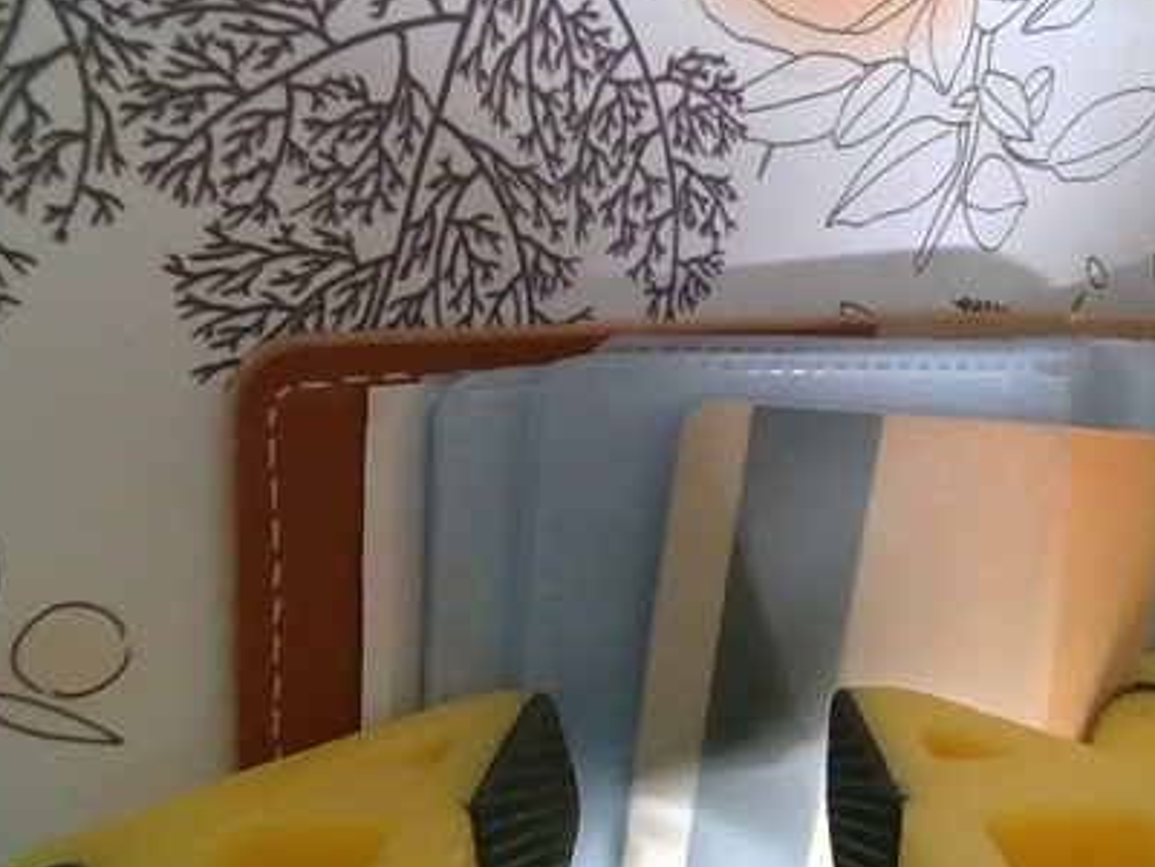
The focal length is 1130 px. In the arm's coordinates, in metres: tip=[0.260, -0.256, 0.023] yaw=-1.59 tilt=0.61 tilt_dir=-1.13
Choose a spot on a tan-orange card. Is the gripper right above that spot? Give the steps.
Tan-orange card: at (974, 556)
Going straight down, the gripper lands at: (683, 734)
Offset right in the picture ≈ 0.029 m
Offset up in the picture ≈ 0.011 m
Picture right, in the arm's axes = (cos(yaw), sin(yaw)) = (cos(-1.59), sin(-1.59)) = (-0.019, -1.000)
Picture up, in the arm's axes = (-sin(yaw), cos(yaw)) = (1.000, -0.019)
Move = offset right · picture right + offset up · picture up = 0.029 · (-0.019, -1.000) + 0.011 · (1.000, -0.019) = (0.010, -0.029) m
New position = tip + move = (0.260, -0.256) + (0.010, -0.029) = (0.270, -0.285) m
Distance to move = √(0.010² + (-0.029)²) = 0.031 m
Lined up (within 0.02 m)? 0.031 ≥ 0.02, so no
